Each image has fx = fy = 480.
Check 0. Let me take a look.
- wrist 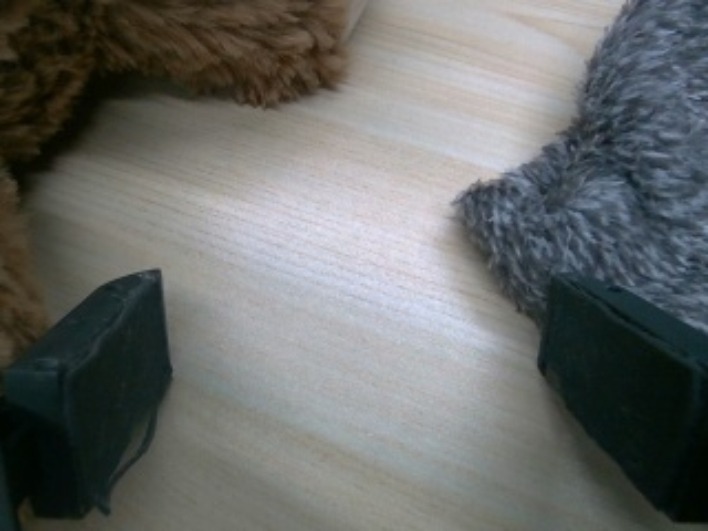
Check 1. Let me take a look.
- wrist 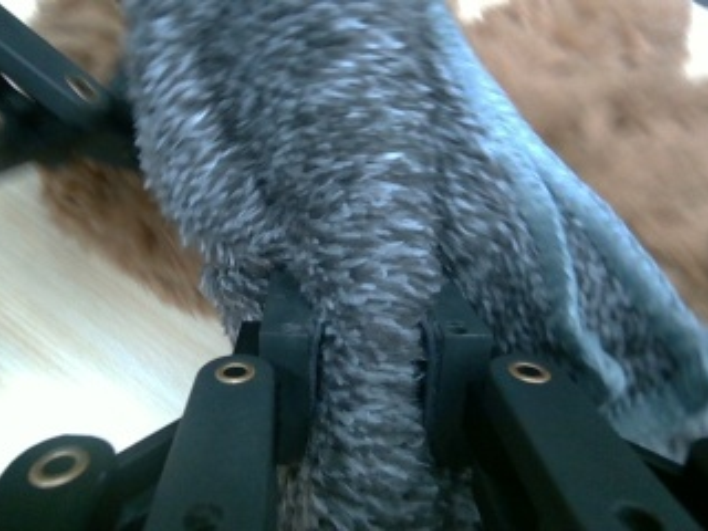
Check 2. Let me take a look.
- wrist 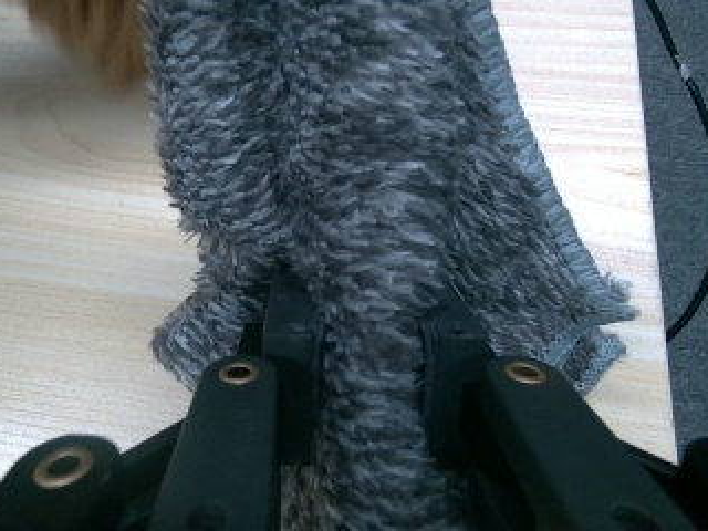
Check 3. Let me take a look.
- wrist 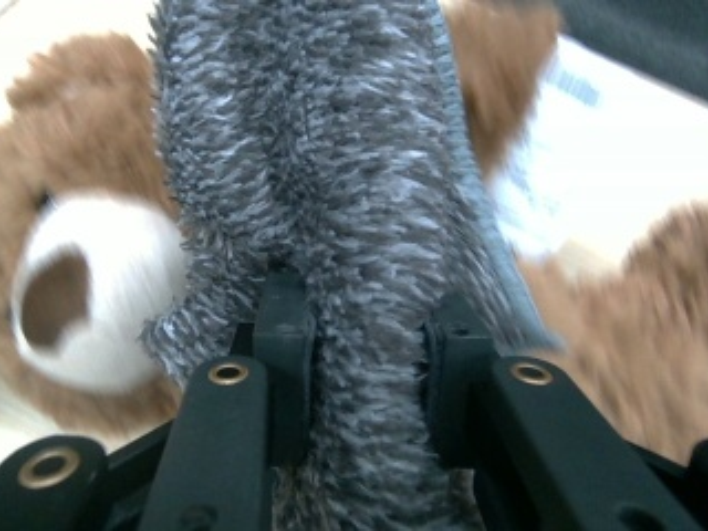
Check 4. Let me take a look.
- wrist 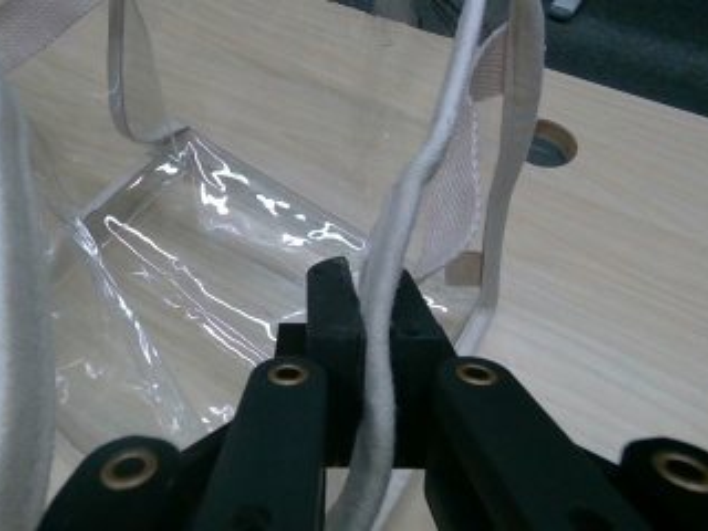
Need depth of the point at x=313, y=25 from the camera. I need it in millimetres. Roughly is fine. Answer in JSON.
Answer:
{"estimate_mm": 436}
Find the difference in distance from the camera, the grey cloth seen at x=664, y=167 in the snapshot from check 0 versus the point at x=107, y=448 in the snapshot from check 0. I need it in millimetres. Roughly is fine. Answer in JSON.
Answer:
{"estimate_mm": 39}
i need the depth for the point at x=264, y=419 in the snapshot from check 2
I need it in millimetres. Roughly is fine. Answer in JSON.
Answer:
{"estimate_mm": 61}
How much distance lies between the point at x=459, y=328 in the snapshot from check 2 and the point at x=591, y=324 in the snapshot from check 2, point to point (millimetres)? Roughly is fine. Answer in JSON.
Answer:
{"estimate_mm": 43}
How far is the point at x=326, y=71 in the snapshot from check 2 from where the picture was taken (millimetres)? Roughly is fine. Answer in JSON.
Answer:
{"estimate_mm": 80}
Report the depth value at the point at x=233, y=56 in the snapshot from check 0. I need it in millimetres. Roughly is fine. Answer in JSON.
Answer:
{"estimate_mm": 122}
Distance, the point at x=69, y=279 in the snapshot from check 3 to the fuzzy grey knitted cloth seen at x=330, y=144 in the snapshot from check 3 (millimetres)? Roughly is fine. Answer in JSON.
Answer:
{"estimate_mm": 92}
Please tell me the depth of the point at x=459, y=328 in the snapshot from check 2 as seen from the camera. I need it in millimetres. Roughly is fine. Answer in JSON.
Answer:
{"estimate_mm": 79}
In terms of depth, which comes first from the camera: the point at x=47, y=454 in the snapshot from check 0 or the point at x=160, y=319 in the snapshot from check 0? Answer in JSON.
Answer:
{"estimate": "point at x=47, y=454 in the snapshot from check 0"}
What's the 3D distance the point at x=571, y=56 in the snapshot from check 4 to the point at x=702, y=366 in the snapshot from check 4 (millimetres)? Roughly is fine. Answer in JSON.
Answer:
{"estimate_mm": 1379}
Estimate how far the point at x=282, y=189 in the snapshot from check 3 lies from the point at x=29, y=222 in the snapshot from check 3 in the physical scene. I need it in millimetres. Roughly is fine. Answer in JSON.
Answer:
{"estimate_mm": 100}
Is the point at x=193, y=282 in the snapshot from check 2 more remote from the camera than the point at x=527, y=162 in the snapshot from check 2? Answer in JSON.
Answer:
{"estimate": true}
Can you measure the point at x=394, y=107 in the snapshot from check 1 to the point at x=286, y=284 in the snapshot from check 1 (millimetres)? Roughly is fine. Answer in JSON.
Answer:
{"estimate_mm": 38}
